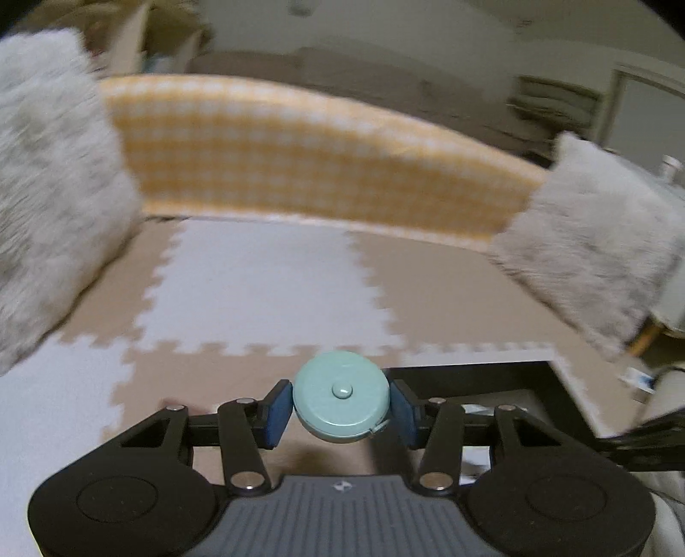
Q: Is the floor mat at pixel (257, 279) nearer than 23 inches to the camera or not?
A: yes
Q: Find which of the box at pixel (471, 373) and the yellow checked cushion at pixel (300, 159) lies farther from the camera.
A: the yellow checked cushion
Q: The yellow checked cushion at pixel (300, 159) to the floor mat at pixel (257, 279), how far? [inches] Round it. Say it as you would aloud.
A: eight inches
